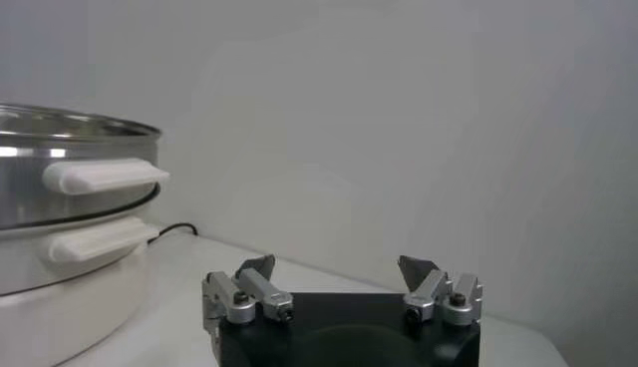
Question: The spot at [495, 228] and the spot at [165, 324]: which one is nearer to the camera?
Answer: spot at [165, 324]

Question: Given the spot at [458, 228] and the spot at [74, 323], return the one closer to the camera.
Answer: spot at [74, 323]

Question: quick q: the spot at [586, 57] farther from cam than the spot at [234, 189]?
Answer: no

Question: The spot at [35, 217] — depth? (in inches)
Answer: 10.0

